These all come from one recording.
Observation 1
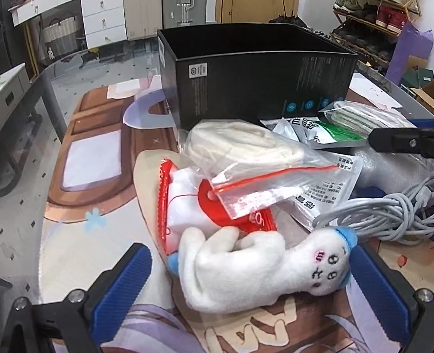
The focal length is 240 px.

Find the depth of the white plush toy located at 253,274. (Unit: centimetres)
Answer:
9.4
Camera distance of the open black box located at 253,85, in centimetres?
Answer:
17.0
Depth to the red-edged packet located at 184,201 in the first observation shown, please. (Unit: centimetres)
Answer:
12.9
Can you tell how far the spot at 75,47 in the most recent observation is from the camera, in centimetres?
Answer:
151.6
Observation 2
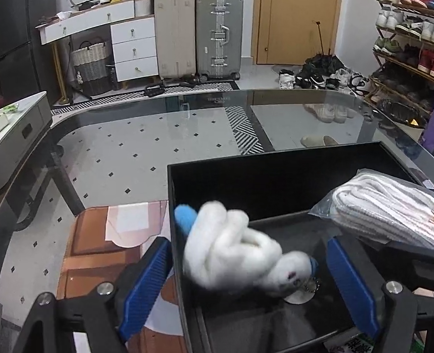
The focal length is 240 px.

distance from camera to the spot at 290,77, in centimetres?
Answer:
150.0
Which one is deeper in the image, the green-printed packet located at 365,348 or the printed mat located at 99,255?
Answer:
printed mat
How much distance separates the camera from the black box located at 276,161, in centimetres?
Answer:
15.9
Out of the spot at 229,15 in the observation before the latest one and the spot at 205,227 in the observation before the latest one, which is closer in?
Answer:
spot at 205,227 in the observation before the latest one
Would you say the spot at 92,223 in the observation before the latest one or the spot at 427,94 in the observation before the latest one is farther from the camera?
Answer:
spot at 427,94 in the observation before the latest one
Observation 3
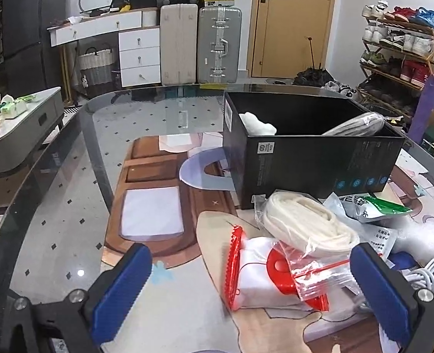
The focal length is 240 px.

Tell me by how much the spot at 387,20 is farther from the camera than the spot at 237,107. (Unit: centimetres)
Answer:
81.6
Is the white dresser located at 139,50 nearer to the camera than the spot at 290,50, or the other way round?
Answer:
white dresser located at 139,50
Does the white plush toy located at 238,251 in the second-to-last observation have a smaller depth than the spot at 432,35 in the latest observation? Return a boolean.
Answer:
true
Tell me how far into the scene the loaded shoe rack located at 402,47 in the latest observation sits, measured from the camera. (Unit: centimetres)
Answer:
102.9
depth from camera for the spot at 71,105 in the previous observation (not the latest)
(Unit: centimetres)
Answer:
169.4
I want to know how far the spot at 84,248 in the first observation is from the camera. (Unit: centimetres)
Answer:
13.3
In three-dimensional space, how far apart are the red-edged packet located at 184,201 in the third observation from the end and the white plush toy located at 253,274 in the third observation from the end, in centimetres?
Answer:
5.6
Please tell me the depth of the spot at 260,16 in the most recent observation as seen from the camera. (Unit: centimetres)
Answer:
198.4
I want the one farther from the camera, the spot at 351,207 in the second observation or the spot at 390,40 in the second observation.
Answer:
spot at 390,40 in the second observation
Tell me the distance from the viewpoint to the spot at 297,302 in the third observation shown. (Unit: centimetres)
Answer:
13.7
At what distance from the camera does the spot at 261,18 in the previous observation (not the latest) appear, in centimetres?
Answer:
186.9
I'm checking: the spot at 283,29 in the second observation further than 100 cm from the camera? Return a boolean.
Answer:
true
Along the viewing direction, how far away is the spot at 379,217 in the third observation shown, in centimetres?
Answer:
15.6
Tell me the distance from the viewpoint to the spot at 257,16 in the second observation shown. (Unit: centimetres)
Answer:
185.4
